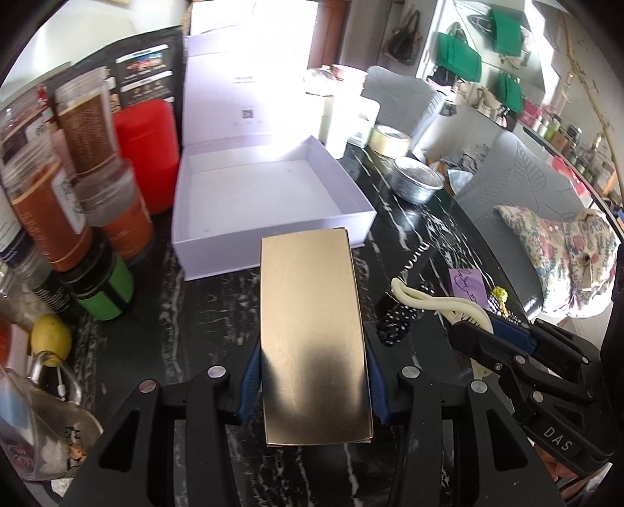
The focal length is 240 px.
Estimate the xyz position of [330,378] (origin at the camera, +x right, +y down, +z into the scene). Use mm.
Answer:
(8, 46, 89)

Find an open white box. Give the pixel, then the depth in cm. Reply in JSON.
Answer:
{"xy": [269, 195], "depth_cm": 34.1}

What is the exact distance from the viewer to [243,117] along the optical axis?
1.105 feet

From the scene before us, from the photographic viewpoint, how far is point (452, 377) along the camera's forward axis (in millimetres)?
212

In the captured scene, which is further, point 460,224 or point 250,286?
point 460,224

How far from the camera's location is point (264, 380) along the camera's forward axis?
90mm

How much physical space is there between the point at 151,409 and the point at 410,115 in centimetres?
81.6

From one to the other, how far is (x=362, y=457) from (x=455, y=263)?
295 millimetres

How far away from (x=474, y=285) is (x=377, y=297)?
0.14m

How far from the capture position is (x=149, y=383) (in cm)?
6.4

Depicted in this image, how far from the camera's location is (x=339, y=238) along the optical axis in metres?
0.12

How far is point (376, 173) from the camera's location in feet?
1.45

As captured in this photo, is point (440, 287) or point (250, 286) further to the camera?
point (440, 287)

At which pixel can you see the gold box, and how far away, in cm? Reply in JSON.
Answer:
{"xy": [312, 332], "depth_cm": 9.7}

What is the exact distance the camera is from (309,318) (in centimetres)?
10.0

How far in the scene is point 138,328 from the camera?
0.20m

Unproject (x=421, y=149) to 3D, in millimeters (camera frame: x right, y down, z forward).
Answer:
(1060, -1099, 1934)

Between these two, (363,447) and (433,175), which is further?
(433,175)

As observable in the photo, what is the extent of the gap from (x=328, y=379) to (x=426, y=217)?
14.58 inches
